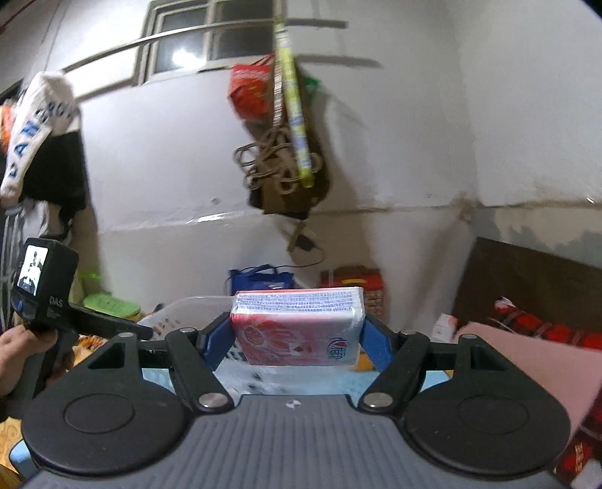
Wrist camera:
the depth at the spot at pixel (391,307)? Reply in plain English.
Roughly 1184 millimeters.
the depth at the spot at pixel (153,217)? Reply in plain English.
Roughly 1097 millimeters.
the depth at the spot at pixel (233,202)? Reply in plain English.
Roughly 1101 millimeters.
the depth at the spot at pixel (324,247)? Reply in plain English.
Roughly 1134 millimeters.
